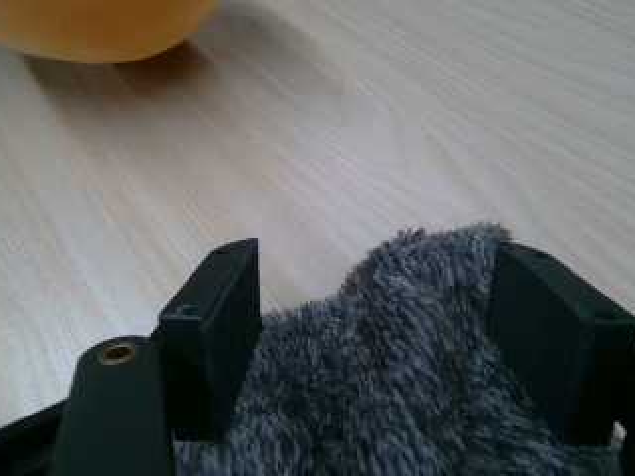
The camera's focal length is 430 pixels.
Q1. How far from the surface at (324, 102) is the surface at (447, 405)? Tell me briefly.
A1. Around 15.7 centimetres, point to point.

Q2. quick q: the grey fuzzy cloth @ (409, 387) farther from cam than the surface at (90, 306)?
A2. No.

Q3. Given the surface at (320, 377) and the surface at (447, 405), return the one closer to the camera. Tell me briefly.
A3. Going with the surface at (447, 405).

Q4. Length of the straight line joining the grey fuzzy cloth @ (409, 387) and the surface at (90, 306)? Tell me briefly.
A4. Just about 11.6 centimetres.

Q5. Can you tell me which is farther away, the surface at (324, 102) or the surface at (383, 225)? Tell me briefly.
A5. The surface at (324, 102) is farther.

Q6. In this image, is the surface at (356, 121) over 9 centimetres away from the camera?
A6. Yes.

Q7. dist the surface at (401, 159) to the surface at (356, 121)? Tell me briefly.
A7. About 3.1 centimetres apart.

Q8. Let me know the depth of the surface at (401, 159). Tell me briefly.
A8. It's about 18.7 centimetres away.

